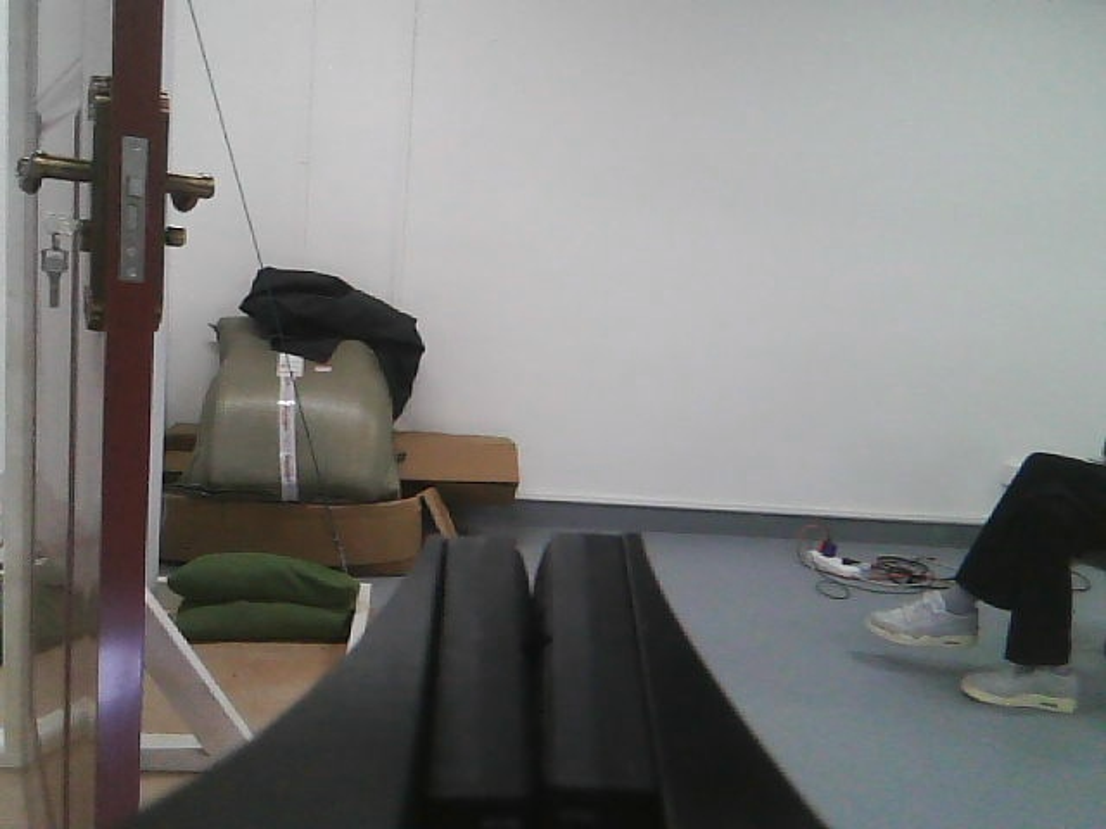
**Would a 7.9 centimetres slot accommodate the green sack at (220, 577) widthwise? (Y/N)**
N.

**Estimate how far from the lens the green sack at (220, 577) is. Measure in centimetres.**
213.1

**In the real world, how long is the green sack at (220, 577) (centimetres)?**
44.9

